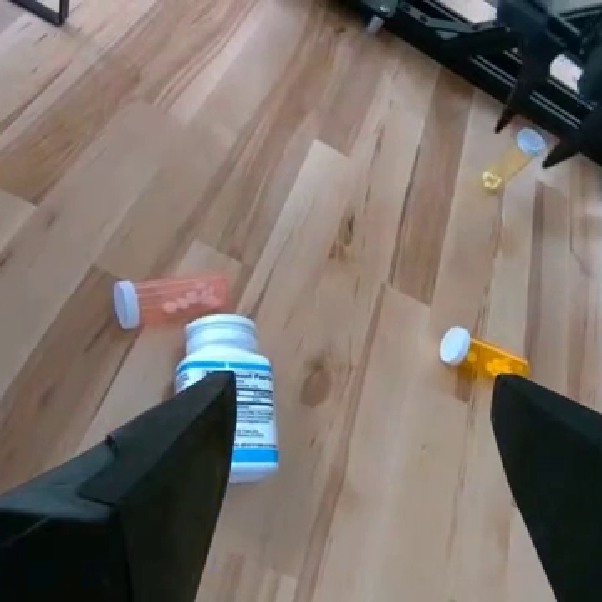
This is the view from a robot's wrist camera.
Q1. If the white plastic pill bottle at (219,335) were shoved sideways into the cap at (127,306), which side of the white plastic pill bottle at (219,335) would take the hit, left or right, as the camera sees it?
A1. Left

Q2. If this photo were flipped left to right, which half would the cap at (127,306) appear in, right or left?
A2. Right

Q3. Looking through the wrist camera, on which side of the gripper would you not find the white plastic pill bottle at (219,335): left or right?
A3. Right

